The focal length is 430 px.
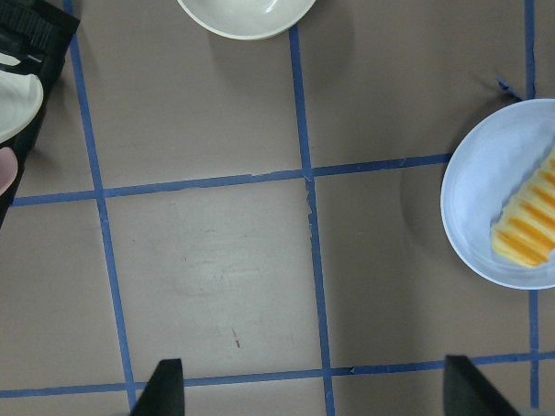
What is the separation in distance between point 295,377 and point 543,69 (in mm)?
439

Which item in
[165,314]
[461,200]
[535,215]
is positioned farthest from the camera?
[165,314]

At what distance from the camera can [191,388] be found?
0.52 m

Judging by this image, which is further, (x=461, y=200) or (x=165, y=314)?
(x=165, y=314)

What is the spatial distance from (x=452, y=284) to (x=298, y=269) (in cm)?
17.6

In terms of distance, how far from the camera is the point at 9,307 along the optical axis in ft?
1.68

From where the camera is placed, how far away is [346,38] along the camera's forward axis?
0.45 metres

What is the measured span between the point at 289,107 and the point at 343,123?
0.06 meters

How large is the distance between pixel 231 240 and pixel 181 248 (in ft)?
0.20

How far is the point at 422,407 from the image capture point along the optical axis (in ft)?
1.66

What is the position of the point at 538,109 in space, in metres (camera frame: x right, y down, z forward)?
(0.267, -0.101, 0.435)

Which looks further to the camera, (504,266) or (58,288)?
(58,288)

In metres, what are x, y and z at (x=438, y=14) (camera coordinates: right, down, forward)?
(0.167, -0.202, 0.444)

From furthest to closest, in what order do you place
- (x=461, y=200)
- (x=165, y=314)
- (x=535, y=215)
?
(x=165, y=314), (x=461, y=200), (x=535, y=215)

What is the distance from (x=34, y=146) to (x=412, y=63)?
427 mm

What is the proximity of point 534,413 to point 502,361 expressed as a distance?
78 millimetres

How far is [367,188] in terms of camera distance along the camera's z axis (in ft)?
1.55

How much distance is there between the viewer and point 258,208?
1.578 feet

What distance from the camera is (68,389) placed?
52.3cm

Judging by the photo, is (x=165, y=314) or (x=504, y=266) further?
(x=165, y=314)

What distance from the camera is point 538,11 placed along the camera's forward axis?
0.44m

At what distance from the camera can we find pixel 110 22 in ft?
1.51

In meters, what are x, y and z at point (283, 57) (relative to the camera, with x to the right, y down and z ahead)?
(0.007, -0.161, 0.457)
